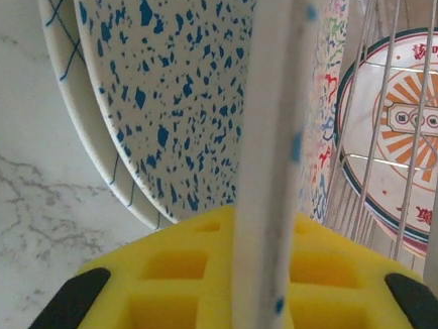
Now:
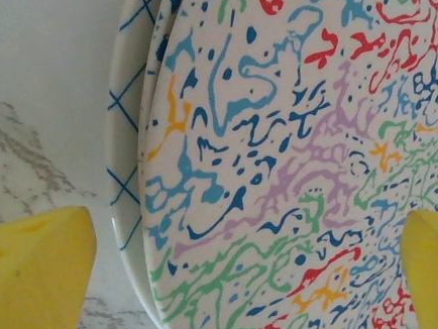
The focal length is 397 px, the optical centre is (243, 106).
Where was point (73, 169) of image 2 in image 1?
out of view
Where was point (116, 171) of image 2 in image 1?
out of view
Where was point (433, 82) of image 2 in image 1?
out of view
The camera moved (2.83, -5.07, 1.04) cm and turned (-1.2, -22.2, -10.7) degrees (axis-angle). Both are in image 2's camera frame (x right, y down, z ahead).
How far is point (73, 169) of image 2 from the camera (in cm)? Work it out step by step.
Match in image 1: out of view, so can't triangulate
Depth ≈ 10.3 cm
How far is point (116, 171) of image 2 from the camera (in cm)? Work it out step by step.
Match in image 1: out of view, so can't triangulate
Depth ≈ 9.5 cm
